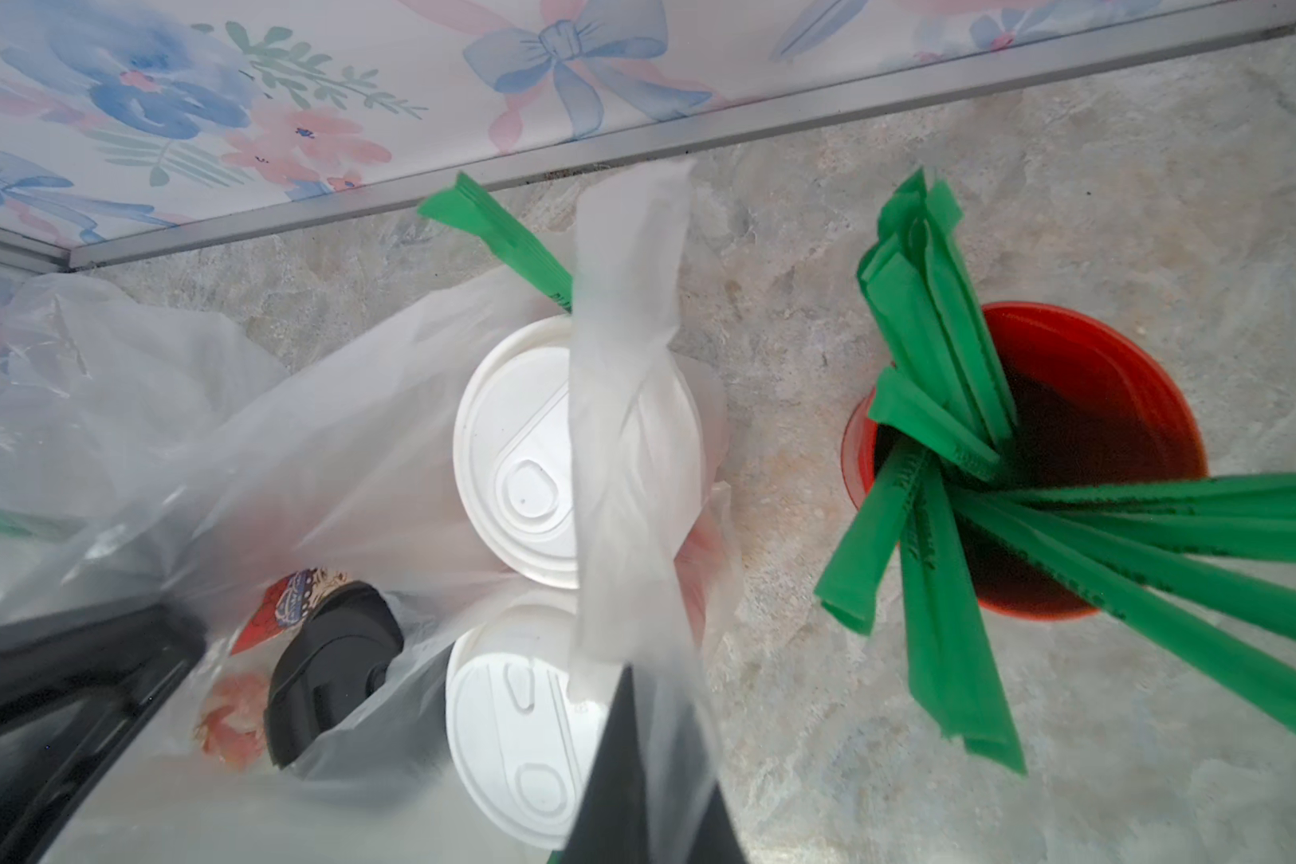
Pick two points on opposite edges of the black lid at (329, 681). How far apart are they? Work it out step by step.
Actual span ≈ 3.9 cm
Edges: (292, 641), (354, 709)
Span in pixels = √((354 - 292)² + (709 - 641)²) = 92 px
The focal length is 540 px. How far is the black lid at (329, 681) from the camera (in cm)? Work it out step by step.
Depth = focal length × actual span / span in pixels = 540 × 3.9 / 92 = 22.9 cm
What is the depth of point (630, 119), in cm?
43.4
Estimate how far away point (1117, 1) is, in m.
0.337
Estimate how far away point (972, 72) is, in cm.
36.1
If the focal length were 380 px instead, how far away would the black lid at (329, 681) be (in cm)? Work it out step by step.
Depth = focal length × actual span / span in pixels = 380 × 3.9 / 92 = 16.1 cm
